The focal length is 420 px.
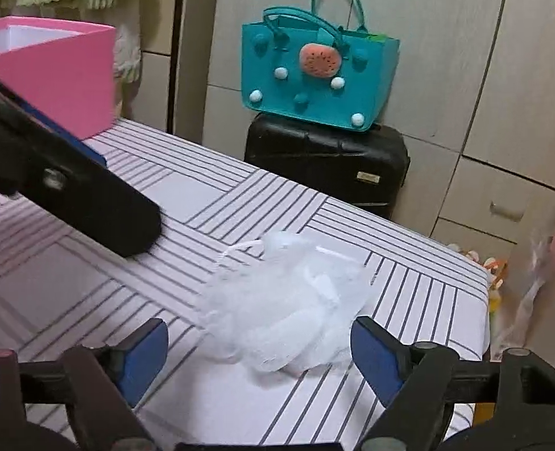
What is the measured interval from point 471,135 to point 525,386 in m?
1.015

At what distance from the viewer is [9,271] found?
224 millimetres

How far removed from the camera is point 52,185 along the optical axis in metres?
0.090

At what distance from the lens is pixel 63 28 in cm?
38.5

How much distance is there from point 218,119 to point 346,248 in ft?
3.033

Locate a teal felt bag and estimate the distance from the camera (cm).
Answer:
(318,73), 79.9 cm

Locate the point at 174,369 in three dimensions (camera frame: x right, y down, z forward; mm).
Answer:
(-50, 71, 196)

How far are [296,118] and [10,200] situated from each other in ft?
2.264

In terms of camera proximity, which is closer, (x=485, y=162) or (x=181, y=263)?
(x=181, y=263)

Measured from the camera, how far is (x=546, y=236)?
0.950 metres

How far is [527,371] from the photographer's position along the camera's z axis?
7.7 cm

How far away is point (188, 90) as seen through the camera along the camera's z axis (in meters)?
1.307

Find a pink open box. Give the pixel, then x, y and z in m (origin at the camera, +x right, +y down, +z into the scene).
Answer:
(37, 87), at (-0.200, -0.117, 0.302)

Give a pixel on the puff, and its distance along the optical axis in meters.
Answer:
(284, 312), 0.188 meters

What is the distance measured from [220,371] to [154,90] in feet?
4.189

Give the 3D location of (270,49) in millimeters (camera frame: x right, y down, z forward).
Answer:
(-11, -365, 827)

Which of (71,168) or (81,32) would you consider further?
(81,32)

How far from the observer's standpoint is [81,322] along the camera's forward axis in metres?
0.207

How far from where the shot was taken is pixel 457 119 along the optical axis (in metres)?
0.951

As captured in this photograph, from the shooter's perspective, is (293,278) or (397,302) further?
(397,302)

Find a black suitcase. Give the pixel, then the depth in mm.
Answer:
(327, 164), 876 mm
